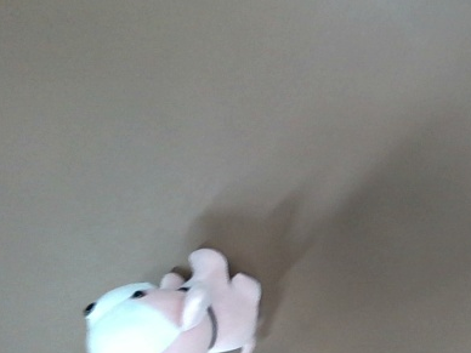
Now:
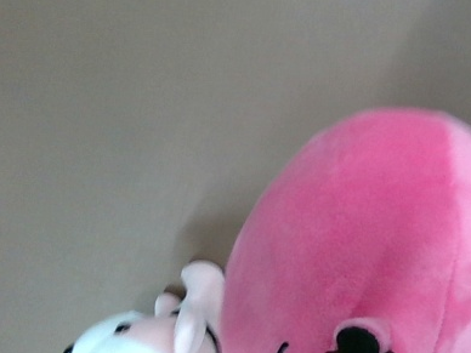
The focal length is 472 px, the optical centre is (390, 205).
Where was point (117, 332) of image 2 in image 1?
[134, 297]
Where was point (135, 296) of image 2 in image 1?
[146, 271]
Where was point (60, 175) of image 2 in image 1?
[100, 156]
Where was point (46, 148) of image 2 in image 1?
[93, 132]
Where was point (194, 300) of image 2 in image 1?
[201, 280]
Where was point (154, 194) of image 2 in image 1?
[179, 184]
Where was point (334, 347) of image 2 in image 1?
moved
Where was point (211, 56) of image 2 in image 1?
[248, 75]
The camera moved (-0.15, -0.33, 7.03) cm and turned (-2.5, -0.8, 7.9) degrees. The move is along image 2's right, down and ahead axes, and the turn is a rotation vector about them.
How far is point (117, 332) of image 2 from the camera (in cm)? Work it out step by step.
In image 1: (134, 297)
Lens distortion: small
Without the rotation = (134, 297) rotated by (2.5, 0.8, -7.9) degrees = (158, 308)
Parallax in x = 158 − 117 = 41 px
Pixels from centre = 158 − 390 = -232 px
Depth = (focal length × move right − pixels from centre × move ahead) ÷ parallax = (472 × (-0.15) − (-232) × 7.03) ÷ 41 = (-70.8 − (-1630.96)) ÷ 41 = 1560.16 ÷ 41 = 38.1 cm
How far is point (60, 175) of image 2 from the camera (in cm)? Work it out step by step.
In image 1: (100, 156)
Lens distortion: small
Without the rotation = (100, 156) rotated by (2.5, 0.8, -7.9) degrees = (103, 175)
Parallax in x = 103 − 60 = 43 px
Pixels from centre = 103 − 390 = -287 px
Depth = (focal length × move right − pixels from centre × move ahead) ÷ parallax = (472 × (-0.15) − (-287) × 7.03) ÷ 43 = (-70.8 − (-2017.61)) ÷ 43 = 1946.81 ÷ 43 = 45.3 cm
